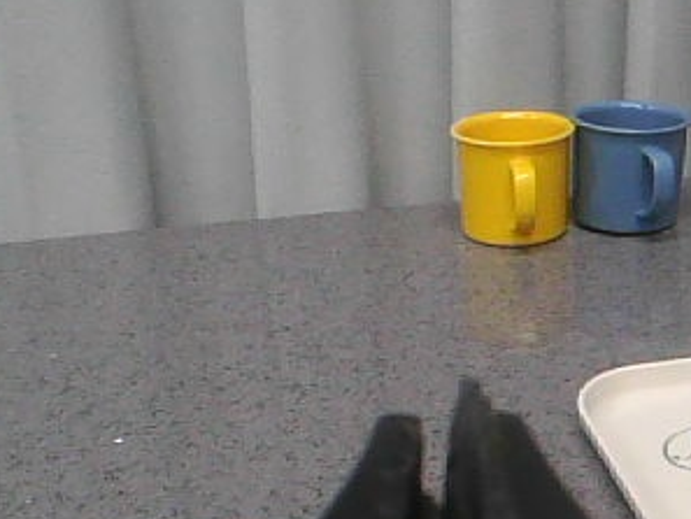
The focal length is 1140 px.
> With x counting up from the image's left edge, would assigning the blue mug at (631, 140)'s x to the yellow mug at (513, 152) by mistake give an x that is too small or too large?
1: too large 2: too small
1
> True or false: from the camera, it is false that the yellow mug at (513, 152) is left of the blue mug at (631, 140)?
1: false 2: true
1
